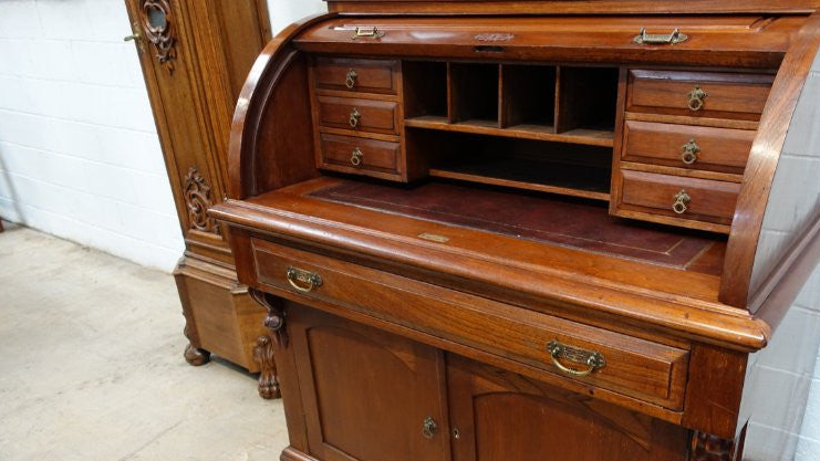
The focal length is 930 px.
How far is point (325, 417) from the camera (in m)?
2.453
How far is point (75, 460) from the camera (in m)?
2.803
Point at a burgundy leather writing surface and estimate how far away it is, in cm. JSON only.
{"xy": [532, 221], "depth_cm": 199.7}
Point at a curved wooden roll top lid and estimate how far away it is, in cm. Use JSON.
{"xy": [563, 35], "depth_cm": 181.5}
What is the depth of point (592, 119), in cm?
202.4
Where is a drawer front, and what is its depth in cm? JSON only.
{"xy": [481, 324], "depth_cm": 185.5}
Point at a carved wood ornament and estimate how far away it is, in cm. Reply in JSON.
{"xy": [199, 202], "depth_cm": 302.9}
